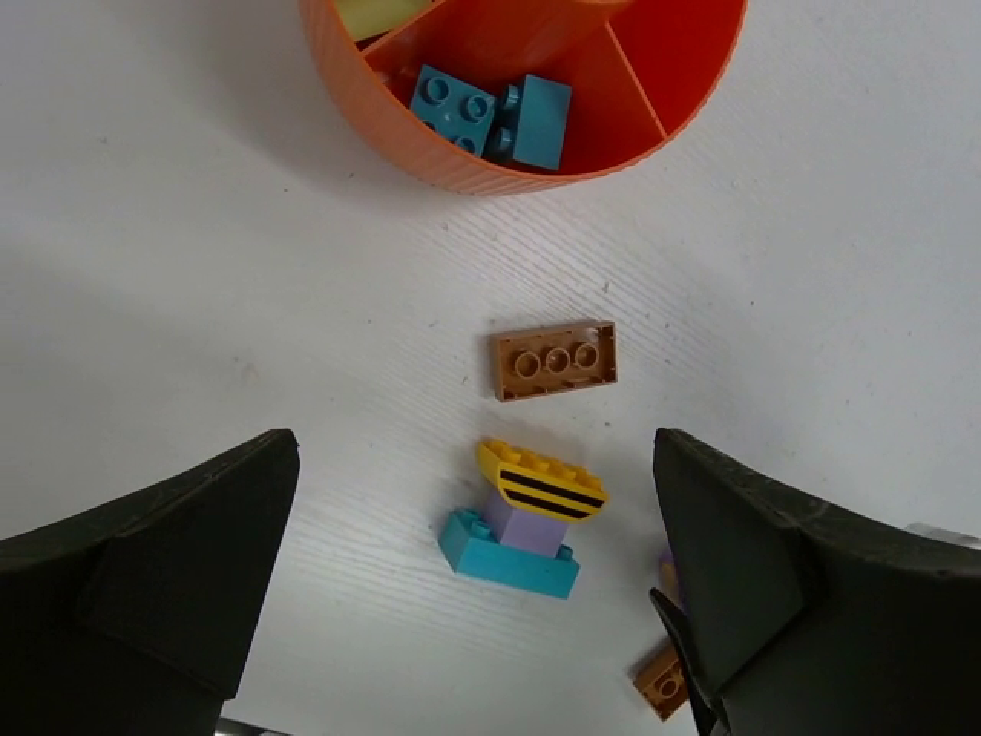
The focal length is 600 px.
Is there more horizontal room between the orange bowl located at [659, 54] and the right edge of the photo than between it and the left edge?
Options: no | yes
no
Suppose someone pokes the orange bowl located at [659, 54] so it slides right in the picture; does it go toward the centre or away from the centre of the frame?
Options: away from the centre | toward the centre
away from the centre
